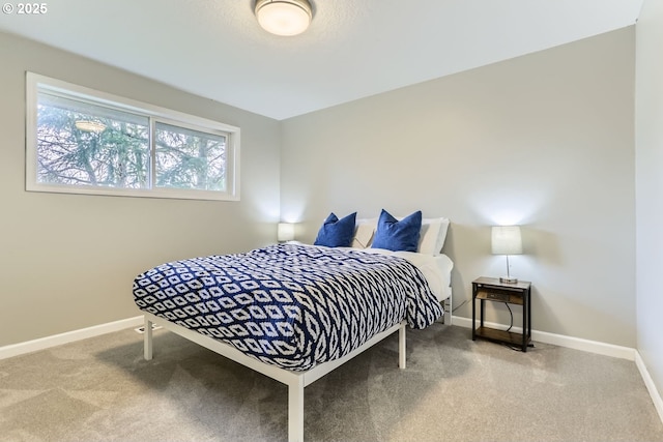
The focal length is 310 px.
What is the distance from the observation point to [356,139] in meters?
3.78

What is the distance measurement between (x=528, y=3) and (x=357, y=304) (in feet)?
7.27

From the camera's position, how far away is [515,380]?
201 cm

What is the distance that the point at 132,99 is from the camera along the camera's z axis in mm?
3012

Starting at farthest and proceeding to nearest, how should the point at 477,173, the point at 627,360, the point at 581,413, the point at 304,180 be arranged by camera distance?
the point at 304,180
the point at 477,173
the point at 627,360
the point at 581,413

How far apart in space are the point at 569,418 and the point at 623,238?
1.48 m

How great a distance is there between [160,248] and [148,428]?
6.68 ft

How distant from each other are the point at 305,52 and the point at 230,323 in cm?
221

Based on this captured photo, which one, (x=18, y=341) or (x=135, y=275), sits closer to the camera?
(x=18, y=341)

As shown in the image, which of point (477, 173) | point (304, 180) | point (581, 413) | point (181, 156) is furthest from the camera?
point (304, 180)

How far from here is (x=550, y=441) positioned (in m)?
1.46

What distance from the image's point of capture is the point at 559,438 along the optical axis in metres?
1.48

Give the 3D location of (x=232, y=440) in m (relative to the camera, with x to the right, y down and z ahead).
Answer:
(-0.46, 1.03, 1.47)

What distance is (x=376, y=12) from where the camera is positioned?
212 centimetres

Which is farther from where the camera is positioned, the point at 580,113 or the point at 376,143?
the point at 376,143

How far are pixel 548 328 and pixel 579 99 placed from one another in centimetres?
188

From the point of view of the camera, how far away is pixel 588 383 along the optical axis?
197 centimetres

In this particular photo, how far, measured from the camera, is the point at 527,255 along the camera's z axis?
8.91 feet

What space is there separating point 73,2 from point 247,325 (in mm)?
2359

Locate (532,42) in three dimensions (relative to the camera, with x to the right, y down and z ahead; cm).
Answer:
(162, -143, 252)

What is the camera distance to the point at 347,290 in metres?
1.71

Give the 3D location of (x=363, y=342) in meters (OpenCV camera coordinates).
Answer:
(0.18, 0.68, 1.76)

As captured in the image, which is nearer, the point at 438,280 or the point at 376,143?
the point at 438,280
